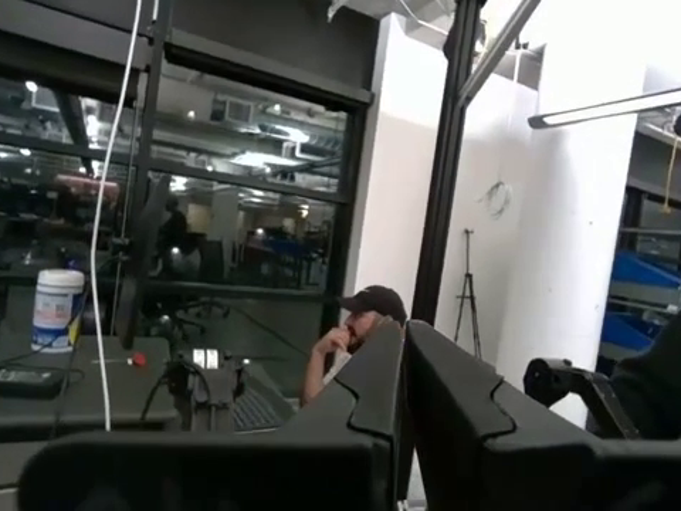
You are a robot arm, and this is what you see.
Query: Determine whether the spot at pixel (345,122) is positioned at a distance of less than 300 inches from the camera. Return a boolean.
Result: True
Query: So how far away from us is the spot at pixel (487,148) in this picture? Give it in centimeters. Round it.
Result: 363 centimeters
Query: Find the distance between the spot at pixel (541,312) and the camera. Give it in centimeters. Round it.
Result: 319 centimeters
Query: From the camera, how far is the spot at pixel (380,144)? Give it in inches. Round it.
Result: 150 inches
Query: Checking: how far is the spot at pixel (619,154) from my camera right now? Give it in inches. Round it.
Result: 123 inches
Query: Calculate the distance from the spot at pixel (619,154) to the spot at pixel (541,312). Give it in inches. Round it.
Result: 48 inches
